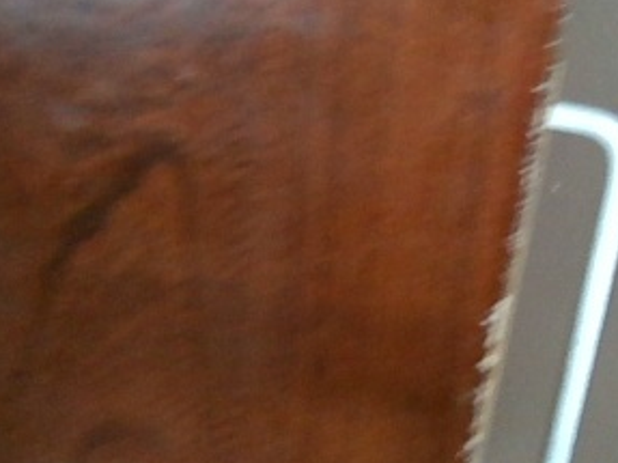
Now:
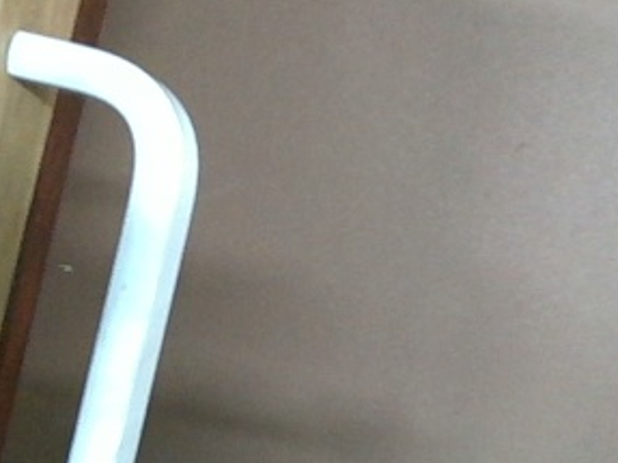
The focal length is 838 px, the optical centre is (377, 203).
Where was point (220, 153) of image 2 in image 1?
out of view
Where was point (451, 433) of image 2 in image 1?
out of view
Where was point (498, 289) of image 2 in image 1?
out of view
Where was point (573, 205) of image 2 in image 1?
out of view
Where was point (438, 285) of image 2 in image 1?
out of view
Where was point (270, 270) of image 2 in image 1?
out of view
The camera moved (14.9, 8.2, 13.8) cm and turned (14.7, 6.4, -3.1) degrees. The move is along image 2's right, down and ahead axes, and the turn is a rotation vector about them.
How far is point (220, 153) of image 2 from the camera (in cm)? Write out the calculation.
In image 1: out of view, so can't triangulate
Depth by eye ≈ 28.8 cm
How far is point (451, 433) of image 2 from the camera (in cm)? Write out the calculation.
In image 1: out of view, so can't triangulate
Depth by eye ≈ 28.1 cm
